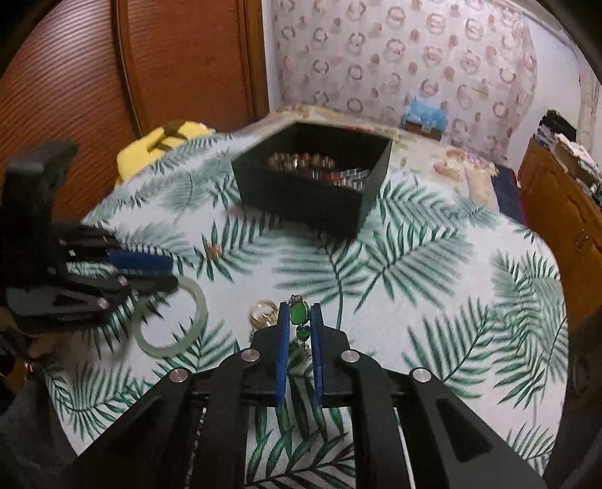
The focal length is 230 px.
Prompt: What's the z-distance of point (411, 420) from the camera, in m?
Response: 0.053

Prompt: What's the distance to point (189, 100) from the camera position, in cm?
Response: 79.2

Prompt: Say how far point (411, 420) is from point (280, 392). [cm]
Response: 4.5

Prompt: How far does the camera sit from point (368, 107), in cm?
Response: 165.9

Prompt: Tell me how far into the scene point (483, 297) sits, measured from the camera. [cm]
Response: 15.4

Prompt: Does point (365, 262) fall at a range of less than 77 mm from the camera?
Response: Nope

